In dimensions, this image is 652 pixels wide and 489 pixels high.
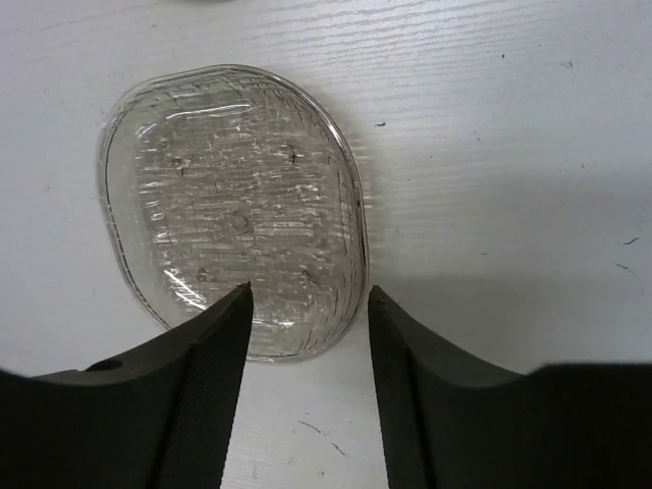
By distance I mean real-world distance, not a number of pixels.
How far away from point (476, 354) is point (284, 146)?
137 millimetres

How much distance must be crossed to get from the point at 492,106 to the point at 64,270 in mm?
283

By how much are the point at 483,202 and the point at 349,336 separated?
97 millimetres

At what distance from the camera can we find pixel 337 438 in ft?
0.786

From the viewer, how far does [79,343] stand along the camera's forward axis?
294mm

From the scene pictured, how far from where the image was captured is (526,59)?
0.491 feet

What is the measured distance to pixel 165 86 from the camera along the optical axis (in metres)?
0.203

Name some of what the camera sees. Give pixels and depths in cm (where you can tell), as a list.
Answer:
- clear plate (229, 204)
- white table (509, 153): 16.1 cm

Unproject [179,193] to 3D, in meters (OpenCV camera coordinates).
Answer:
(-0.081, -0.032, 0.221)

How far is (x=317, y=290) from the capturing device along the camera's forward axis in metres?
0.211

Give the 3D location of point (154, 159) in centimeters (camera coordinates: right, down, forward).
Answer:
(-9.5, -5.1, 22.0)

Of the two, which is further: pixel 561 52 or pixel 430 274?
pixel 430 274

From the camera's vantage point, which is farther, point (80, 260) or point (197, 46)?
point (80, 260)

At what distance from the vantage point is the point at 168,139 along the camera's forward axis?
0.212 m

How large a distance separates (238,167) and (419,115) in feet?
0.303

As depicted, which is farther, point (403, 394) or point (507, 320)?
point (507, 320)

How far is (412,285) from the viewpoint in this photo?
0.634 feet

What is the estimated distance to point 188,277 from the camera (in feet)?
0.781
